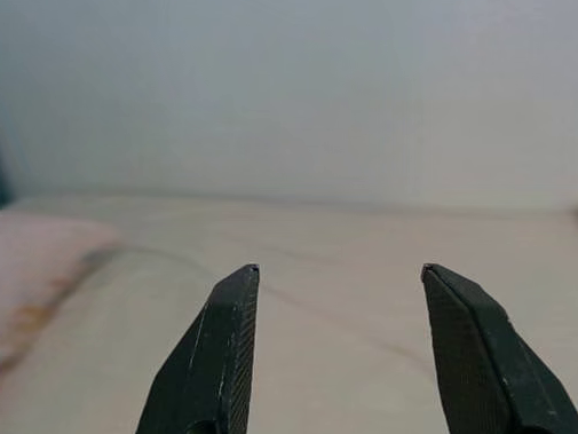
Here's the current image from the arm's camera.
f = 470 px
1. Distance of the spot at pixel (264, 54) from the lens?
Estimated at 889 millimeters.
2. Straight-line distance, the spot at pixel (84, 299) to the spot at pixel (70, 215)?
Best guess: 282 millimeters.
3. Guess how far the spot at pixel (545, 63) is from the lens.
Somewhere near 835 millimeters.
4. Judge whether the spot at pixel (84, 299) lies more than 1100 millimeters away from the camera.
No.
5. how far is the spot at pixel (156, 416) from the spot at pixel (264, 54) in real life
I'd say 890 millimeters.
